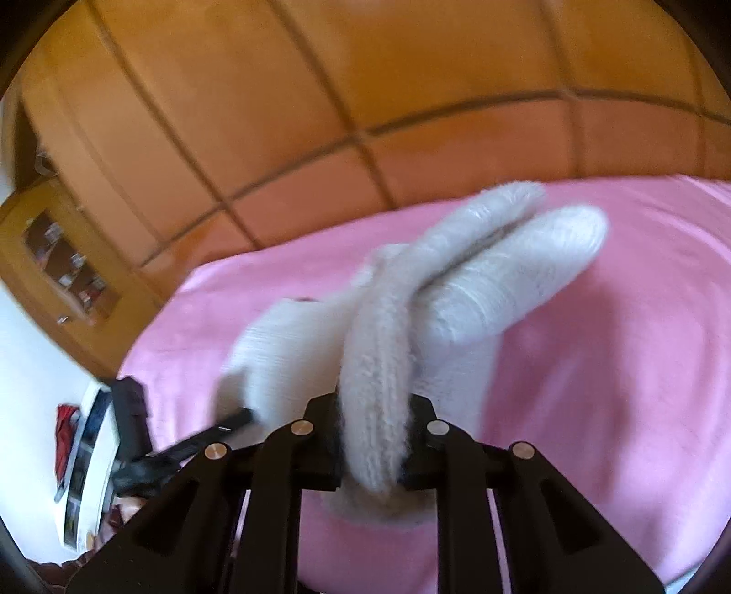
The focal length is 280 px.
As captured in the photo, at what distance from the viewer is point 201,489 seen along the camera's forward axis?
0.05 meters

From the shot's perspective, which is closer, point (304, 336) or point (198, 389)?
point (304, 336)

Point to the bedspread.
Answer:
[617,366]

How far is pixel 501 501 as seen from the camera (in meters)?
0.06

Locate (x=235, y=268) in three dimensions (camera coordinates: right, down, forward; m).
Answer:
(-0.329, -0.103, 0.670)

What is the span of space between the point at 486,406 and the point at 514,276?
15.0 cm

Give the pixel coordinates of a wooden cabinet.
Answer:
(64, 265)

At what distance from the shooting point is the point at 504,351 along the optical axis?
252 millimetres

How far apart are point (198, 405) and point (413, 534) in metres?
0.39

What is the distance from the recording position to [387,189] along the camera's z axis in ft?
1.67

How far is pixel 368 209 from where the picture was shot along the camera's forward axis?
555 millimetres

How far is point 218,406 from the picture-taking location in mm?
310

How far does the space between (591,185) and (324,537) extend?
62.8 cm

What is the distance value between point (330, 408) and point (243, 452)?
0.112 feet

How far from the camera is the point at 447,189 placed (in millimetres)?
478

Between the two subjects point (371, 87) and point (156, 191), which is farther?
point (156, 191)

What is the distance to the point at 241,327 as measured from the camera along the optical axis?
47.7cm

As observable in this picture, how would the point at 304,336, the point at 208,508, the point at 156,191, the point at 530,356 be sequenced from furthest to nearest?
the point at 156,191, the point at 304,336, the point at 530,356, the point at 208,508

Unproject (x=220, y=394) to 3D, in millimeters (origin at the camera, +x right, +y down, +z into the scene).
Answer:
(-186, 111, 322)
